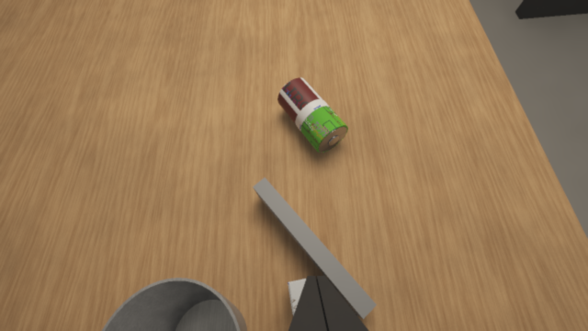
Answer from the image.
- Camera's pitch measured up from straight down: 25°
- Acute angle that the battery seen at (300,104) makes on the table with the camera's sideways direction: 57°
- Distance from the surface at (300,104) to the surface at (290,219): 7.7 cm
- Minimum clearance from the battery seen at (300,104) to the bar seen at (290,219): 3.9 cm
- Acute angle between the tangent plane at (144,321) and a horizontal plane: 79°
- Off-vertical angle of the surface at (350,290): 90°
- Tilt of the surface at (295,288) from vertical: 89°
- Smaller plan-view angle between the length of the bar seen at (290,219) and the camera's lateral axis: 50°
